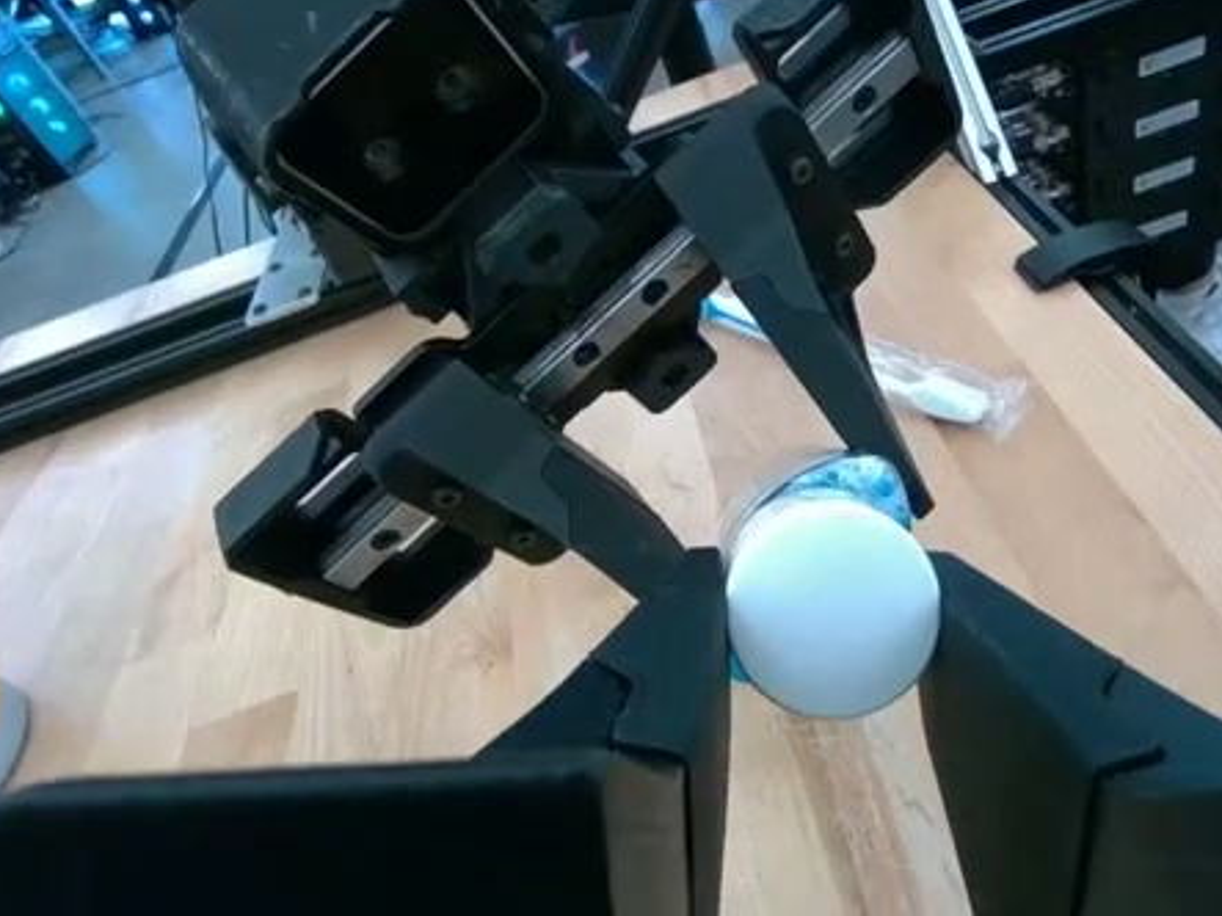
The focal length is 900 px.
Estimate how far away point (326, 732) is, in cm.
33.9
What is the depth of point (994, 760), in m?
0.08
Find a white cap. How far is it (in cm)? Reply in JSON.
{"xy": [834, 597], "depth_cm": 8.9}
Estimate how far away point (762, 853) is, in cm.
26.3
